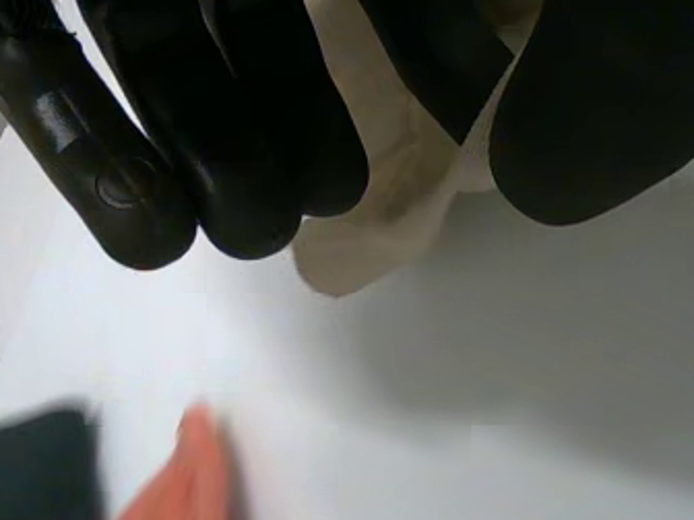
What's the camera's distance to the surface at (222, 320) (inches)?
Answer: roughly 10 inches
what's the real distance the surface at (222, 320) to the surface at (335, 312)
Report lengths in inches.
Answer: roughly 2 inches
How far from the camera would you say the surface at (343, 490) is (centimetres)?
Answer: roughly 18 centimetres
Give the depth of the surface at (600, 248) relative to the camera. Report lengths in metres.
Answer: roughly 0.16 metres
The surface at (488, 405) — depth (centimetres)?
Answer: roughly 17 centimetres
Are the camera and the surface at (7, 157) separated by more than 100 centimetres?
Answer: no
